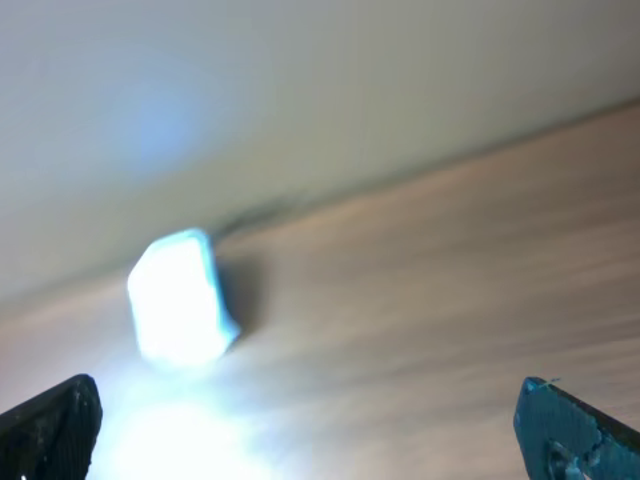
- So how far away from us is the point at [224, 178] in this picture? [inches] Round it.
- It's 21 in away.
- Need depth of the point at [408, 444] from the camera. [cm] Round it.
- It's about 42 cm away.
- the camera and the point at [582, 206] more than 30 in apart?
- No.
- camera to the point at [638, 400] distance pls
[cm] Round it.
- Estimated at 38 cm.
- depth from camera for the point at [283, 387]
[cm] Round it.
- Its depth is about 48 cm.
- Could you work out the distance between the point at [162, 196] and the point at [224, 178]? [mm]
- Approximately 85 mm.
